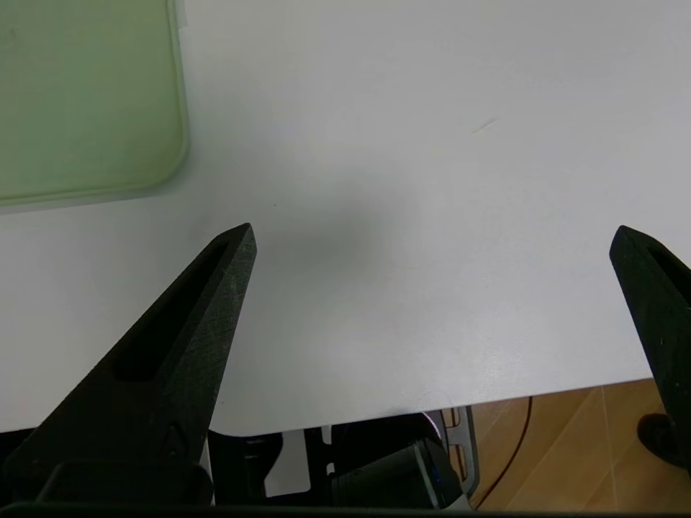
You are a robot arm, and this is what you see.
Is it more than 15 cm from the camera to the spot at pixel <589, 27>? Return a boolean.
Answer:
True
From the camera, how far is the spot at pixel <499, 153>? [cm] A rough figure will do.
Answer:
Somewhere near 32 cm.
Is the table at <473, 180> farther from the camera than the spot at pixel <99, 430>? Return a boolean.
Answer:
True
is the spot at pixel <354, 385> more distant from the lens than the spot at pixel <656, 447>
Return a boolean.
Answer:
False
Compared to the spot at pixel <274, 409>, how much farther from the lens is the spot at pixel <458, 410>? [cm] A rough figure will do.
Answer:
Around 9 cm, I think.
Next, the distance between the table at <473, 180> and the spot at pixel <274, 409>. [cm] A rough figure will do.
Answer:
Close to 20 cm.
